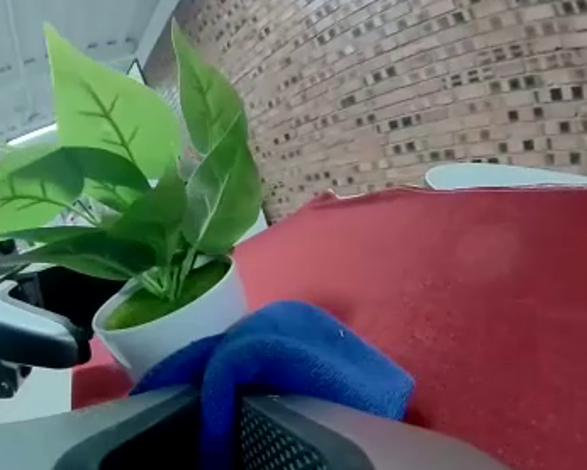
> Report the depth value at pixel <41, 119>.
It's 3.123 metres away.
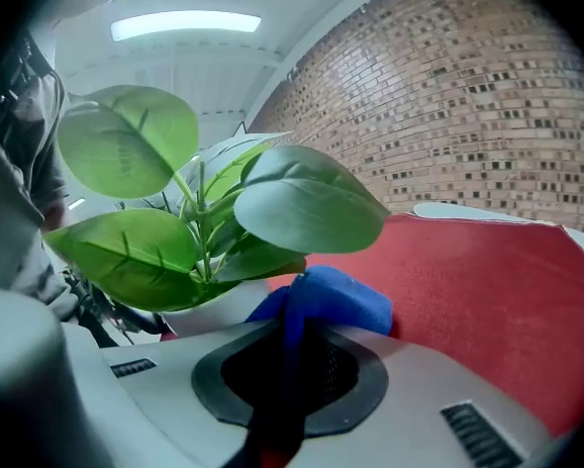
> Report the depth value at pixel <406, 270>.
It's 0.205 metres away.
